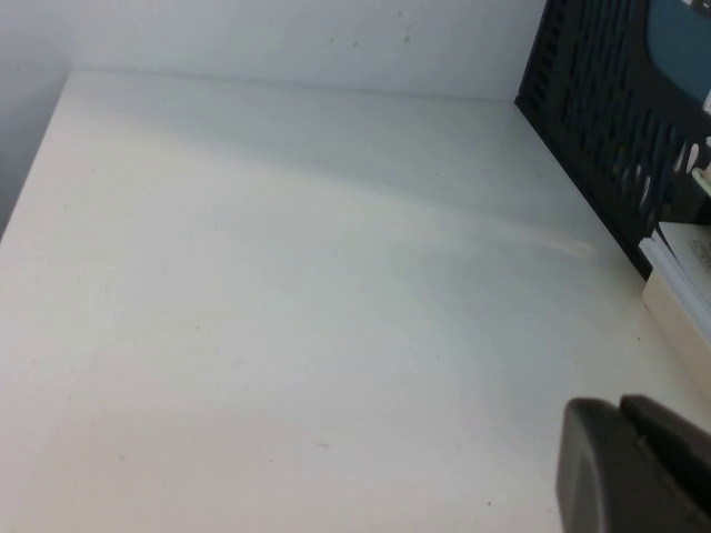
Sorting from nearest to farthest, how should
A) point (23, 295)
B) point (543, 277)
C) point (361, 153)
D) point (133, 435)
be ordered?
point (133, 435)
point (23, 295)
point (543, 277)
point (361, 153)

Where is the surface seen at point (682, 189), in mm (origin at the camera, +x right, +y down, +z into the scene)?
(202, -53, 413)

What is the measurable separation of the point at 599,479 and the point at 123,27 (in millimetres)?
537

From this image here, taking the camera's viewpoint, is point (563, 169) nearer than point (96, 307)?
No

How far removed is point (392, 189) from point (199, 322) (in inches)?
7.51

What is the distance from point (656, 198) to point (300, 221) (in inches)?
9.06

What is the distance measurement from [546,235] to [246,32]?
0.952ft

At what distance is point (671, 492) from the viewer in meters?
0.081

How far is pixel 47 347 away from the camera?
0.310 metres

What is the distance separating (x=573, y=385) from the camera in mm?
350

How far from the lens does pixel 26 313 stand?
0.324m

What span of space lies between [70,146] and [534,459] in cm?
34.6

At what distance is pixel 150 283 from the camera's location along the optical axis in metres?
0.355

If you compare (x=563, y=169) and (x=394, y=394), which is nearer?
(x=394, y=394)

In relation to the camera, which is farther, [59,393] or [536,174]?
[536,174]

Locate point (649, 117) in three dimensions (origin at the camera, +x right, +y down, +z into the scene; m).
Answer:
(0.195, -0.104, 0.443)

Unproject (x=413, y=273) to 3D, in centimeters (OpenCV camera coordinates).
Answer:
(3.7, -0.1, 40.0)

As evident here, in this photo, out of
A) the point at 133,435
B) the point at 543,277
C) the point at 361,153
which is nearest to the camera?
the point at 133,435

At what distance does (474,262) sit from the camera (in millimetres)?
420

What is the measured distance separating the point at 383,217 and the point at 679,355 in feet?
0.636

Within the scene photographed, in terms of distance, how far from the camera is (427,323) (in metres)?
0.367

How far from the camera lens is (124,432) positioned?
281mm

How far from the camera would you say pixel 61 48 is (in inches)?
20.94
